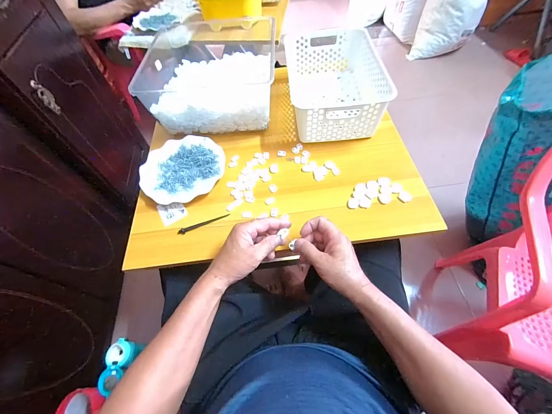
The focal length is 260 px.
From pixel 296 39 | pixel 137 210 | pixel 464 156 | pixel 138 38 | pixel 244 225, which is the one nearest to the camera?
pixel 244 225

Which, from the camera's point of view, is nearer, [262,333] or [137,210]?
[262,333]

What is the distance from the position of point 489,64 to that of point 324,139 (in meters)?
1.391

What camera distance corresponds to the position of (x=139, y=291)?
0.923 meters

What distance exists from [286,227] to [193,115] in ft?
1.162

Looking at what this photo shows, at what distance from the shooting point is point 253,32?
0.942 metres

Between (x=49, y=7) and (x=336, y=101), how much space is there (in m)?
0.865

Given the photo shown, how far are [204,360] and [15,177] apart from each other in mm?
631

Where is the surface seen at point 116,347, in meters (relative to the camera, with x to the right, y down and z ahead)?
(-0.414, 0.366, 0.673)

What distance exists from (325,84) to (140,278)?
2.923 feet

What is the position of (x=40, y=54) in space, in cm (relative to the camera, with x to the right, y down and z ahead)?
(-63.1, -40.7, 69.2)

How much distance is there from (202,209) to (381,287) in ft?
1.285

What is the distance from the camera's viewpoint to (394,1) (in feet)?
5.454

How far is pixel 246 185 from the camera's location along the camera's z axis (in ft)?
1.825

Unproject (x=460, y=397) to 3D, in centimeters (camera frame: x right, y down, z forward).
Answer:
(20.8, 21.4, 29.1)

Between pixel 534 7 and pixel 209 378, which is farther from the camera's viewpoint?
pixel 534 7

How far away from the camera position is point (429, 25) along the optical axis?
1.494 m

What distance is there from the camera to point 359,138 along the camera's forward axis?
59.9 cm

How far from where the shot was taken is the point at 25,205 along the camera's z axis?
2.137ft

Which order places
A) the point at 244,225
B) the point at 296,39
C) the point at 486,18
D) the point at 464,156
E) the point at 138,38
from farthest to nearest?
the point at 486,18, the point at 464,156, the point at 138,38, the point at 296,39, the point at 244,225

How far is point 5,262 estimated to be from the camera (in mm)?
572

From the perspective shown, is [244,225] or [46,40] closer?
[244,225]

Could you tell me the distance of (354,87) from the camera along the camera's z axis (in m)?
0.696
